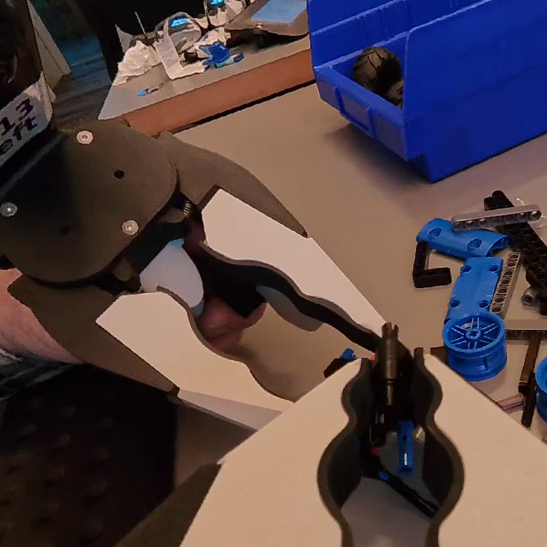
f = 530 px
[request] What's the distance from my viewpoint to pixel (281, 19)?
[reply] ~78.6cm
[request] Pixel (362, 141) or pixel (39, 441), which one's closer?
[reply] pixel (39, 441)
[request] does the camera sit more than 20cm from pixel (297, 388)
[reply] yes
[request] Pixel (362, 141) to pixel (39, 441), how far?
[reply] ~37.4cm
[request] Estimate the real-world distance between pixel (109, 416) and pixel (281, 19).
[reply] ~63.2cm
